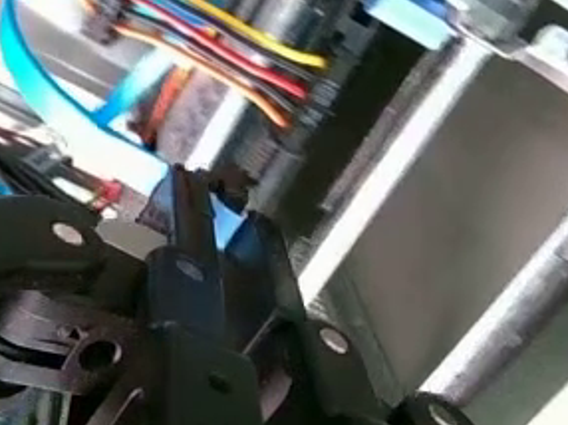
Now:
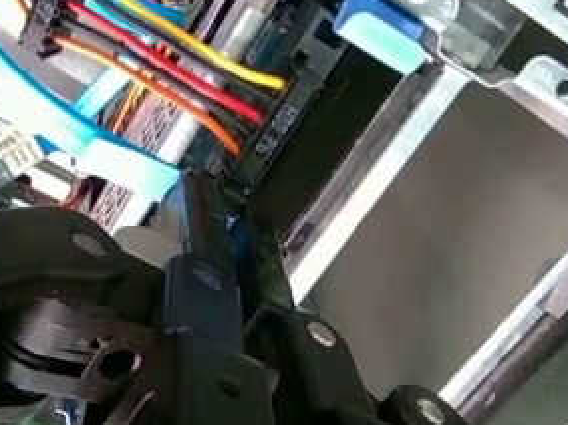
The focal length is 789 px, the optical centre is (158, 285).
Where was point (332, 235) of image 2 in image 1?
[364, 200]
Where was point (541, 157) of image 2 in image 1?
[556, 119]
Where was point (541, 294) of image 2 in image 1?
[557, 243]
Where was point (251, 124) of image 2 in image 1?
[295, 98]
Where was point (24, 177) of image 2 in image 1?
[68, 159]
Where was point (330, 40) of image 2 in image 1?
[363, 20]
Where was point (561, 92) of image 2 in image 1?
out of view
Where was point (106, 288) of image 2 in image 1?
moved
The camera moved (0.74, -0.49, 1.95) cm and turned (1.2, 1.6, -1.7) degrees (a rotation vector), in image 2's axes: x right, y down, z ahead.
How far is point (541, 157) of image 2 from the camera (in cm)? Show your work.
Same point in image 1: (556, 119)
Lens distortion: small
With the camera's turn undone = (556, 119) rotated by (-1.2, -1.6, 1.7) degrees = (532, 150)
Disparity in x = 532 - 541 = -9 px, too small to triangulate
Depth ≈ 20.5 cm
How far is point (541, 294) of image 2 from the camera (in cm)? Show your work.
Same point in image 1: (557, 243)
Lens distortion: small
With the camera's turn undone = (557, 243) rotated by (-1.2, -1.6, 1.7) degrees = (530, 271)
Disparity in y = 271 - 294 = -23 px
Pixels from centre = 271 - 285 = -14 px
Depth = (focal length · move down - pixels from centre · move ahead) / disparity = (789 · (-0.49) - (-14) · 1.95) / (-23) = (-386.61 - (-27.3)) / (-23) = -359.31 / (-23) = 15.6 cm
